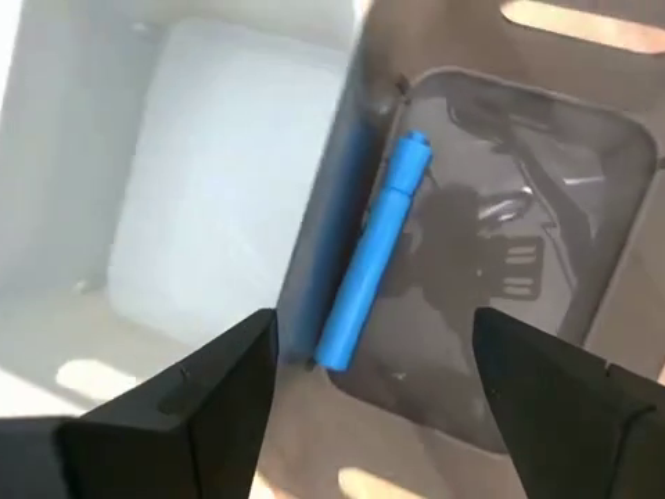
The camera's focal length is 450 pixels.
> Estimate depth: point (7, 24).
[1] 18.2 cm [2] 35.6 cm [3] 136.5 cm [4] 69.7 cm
1
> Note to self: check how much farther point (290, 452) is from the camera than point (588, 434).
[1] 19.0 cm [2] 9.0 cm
1
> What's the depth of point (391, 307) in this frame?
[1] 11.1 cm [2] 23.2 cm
2
